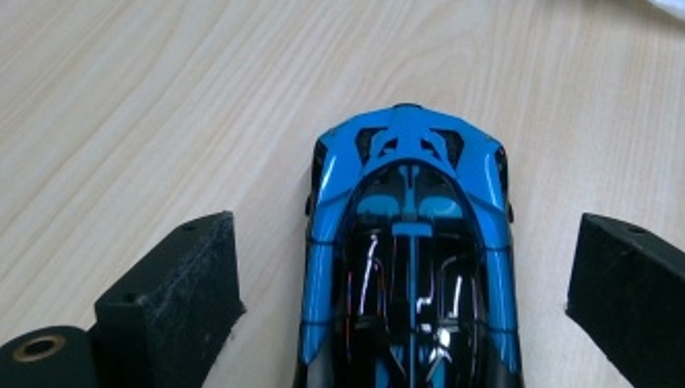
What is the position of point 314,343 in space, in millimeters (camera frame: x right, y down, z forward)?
(-8, 42, 125)

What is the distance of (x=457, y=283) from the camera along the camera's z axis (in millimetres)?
126

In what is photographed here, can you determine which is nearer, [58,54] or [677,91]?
[677,91]

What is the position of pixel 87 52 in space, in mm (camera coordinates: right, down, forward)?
(-123, -68, 225)

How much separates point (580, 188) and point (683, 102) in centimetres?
6.8

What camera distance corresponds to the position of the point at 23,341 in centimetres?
6.6

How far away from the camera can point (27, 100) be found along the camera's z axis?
0.21 metres

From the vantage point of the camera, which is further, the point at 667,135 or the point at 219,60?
the point at 219,60

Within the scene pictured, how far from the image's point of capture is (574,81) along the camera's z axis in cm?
19.4

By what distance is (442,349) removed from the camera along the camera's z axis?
11.6cm

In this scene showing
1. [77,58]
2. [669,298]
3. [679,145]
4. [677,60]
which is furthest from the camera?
[77,58]

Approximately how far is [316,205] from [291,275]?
31mm

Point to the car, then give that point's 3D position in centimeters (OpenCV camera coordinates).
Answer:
(409, 292), at (1.9, 2.7, 12.3)

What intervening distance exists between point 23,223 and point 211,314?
139 millimetres

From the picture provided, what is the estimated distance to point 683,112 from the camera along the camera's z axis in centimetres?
18.2

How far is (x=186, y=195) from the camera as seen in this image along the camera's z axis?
0.594ft

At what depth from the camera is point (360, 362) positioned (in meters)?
0.12

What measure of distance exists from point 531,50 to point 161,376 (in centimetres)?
20.2
